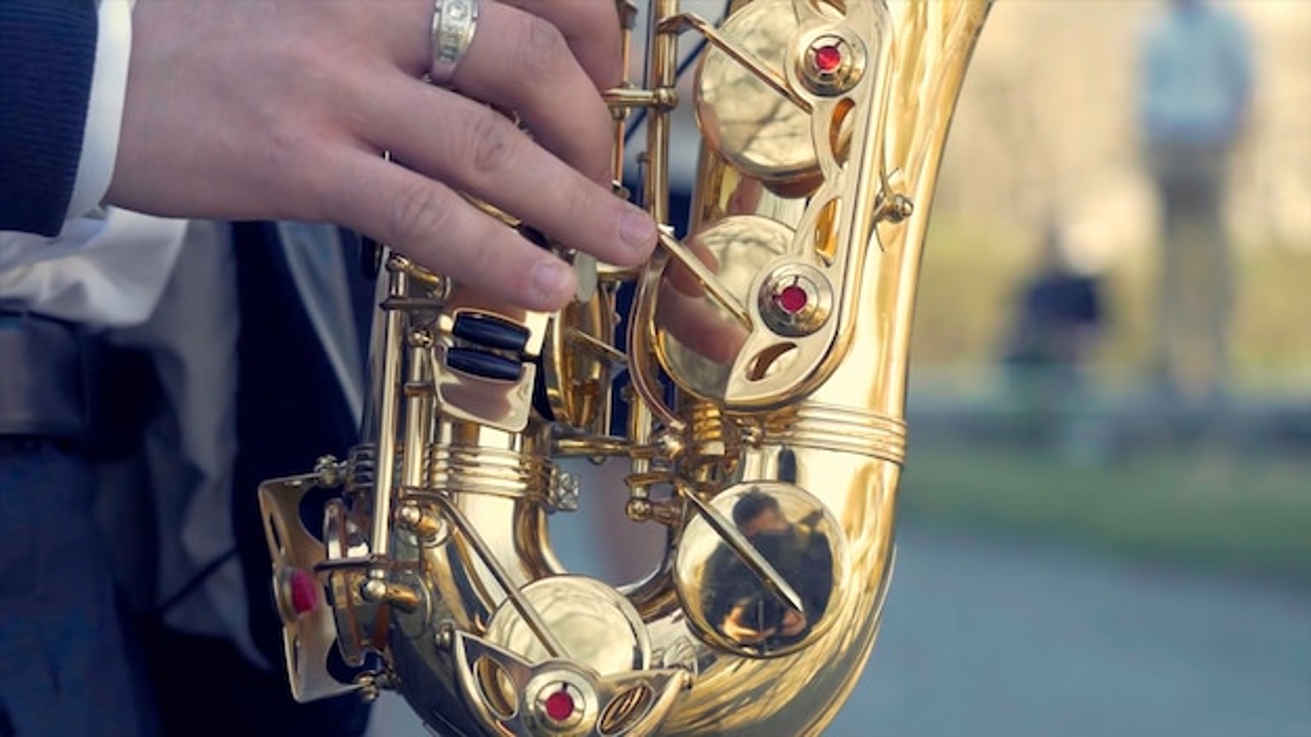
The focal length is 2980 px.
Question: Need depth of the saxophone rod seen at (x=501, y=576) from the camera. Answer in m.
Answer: 0.787

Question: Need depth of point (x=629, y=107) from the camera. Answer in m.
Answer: 0.817

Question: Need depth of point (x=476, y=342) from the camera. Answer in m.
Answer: 0.782

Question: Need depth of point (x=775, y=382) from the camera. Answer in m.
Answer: 0.781

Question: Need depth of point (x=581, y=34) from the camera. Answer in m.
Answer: 0.779

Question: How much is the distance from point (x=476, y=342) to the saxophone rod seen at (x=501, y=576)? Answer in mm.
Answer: 62

